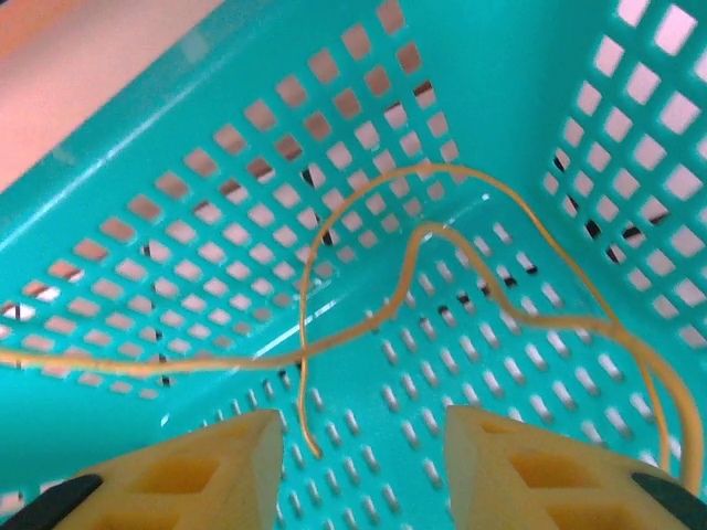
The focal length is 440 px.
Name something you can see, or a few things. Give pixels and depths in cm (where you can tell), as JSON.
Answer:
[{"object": "teal basket", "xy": [221, 66], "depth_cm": 10.2}, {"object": "yellow cable", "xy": [420, 237]}]

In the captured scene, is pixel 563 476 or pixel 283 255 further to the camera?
pixel 283 255

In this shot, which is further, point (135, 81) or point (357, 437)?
point (357, 437)

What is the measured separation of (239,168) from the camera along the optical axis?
0.126m

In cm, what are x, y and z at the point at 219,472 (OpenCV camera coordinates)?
(-2.0, 3.1, 6.6)

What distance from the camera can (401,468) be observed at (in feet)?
0.534

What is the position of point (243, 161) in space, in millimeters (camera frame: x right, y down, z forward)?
(-31, -31, 125)

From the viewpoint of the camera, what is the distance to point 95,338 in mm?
155

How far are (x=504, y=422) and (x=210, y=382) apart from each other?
150mm

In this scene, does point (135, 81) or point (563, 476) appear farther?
point (135, 81)

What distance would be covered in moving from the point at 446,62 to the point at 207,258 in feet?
0.318

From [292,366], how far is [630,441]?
0.126m

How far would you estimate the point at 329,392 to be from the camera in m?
0.180

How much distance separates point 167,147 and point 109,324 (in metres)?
0.073

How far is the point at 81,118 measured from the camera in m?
0.175

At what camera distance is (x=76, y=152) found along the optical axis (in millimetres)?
110

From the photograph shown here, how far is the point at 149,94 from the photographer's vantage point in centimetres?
10.6

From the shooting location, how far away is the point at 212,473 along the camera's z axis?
0.226 feet
